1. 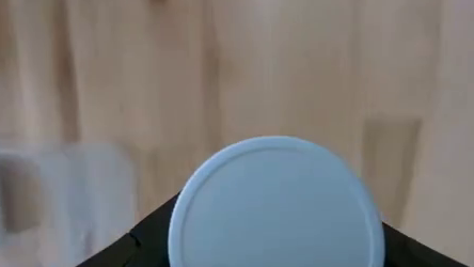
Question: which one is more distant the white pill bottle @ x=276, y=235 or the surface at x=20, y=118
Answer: My answer is the surface at x=20, y=118.

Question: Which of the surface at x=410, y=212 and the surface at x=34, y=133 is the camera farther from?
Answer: The surface at x=34, y=133 sits farther back.

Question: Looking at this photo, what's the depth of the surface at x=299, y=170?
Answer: It's 0.068 m away.

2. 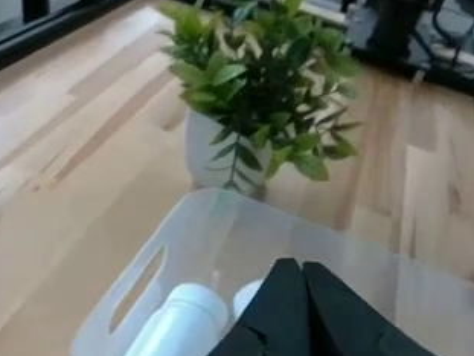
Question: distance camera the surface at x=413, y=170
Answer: 0.497 m or so.

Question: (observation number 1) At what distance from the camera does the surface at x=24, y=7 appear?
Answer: Depth: 0.230 m.

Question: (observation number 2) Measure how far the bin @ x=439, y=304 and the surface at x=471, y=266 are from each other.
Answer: Roughly 0.070 m in a straight line.

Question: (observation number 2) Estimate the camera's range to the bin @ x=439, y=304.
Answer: It's roughly 0.345 m from the lens.

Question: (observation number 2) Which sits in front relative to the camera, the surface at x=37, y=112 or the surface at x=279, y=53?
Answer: The surface at x=279, y=53.

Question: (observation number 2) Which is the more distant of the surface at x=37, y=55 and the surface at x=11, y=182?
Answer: The surface at x=37, y=55, it's more distant.

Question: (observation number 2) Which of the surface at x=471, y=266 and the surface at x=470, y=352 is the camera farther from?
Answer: The surface at x=471, y=266 sits farther back.

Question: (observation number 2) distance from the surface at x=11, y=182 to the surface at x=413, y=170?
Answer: Estimated: 0.369 m.

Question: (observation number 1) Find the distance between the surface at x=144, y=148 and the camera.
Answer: Roughly 0.226 m.

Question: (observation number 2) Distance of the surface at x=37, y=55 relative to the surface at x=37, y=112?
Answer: 0.112 m

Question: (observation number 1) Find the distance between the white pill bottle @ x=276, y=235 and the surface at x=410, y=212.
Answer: It comes to 0.166 m.

